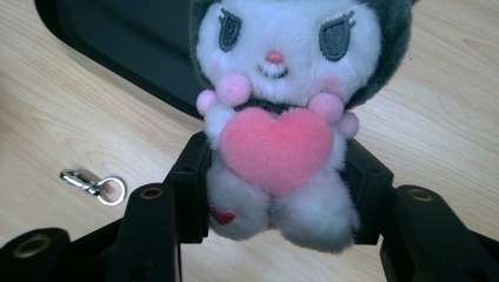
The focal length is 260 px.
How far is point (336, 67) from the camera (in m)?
0.076
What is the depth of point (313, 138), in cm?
7.5
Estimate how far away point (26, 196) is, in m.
0.280
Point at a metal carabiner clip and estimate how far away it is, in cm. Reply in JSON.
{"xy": [72, 176], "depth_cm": 26.4}
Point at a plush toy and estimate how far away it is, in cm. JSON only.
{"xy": [295, 58], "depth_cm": 7.6}
